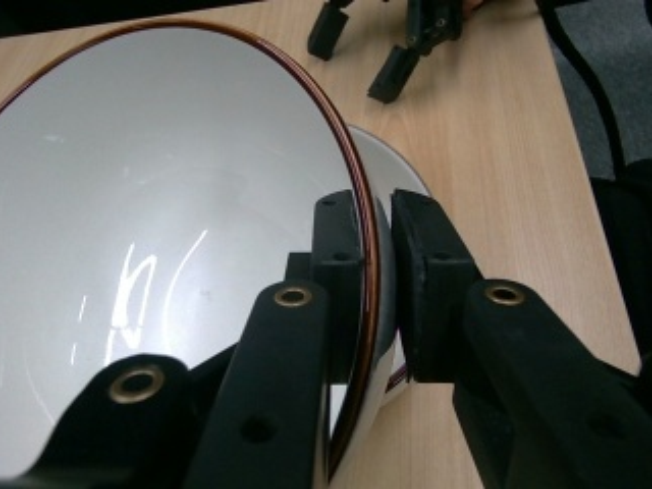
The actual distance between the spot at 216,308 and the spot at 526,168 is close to 211 mm.
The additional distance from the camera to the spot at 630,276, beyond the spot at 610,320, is 83 mm.
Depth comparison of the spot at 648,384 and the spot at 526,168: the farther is the spot at 526,168.
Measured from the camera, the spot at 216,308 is 171 mm away.
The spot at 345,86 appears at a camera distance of 348 mm.
